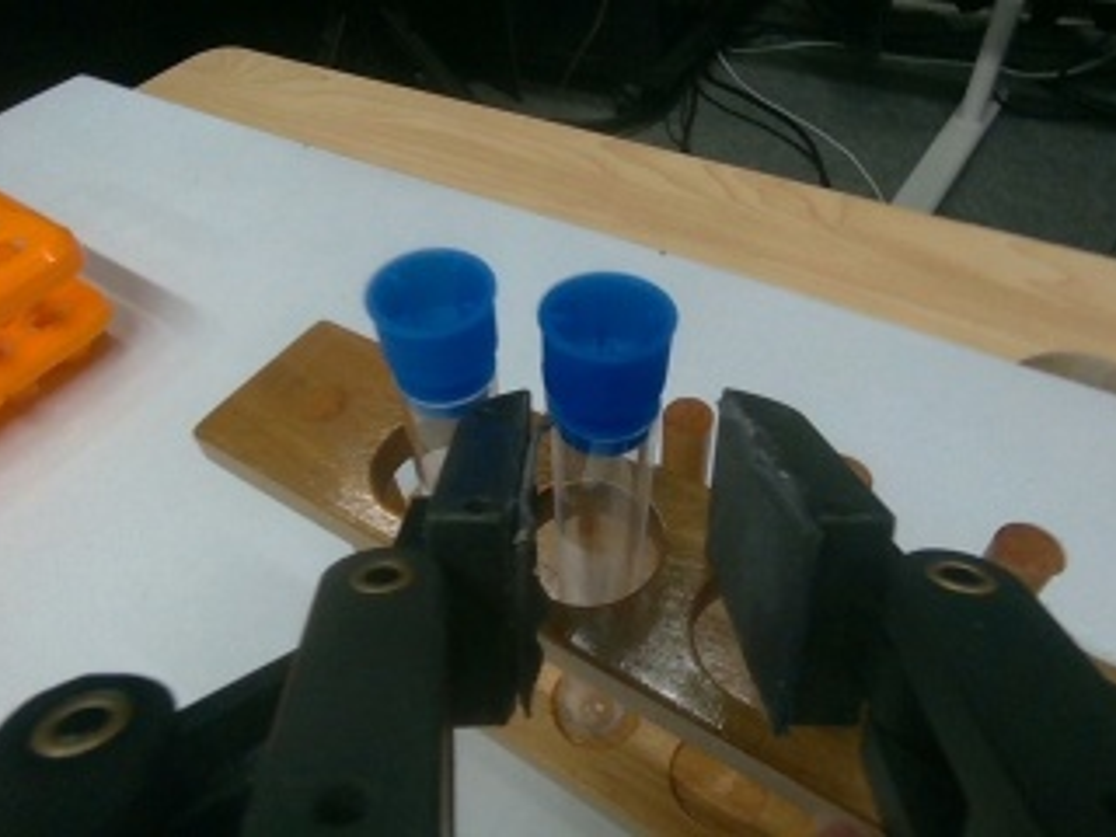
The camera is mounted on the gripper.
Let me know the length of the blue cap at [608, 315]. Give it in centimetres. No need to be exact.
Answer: 2
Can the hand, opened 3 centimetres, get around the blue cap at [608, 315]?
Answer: yep
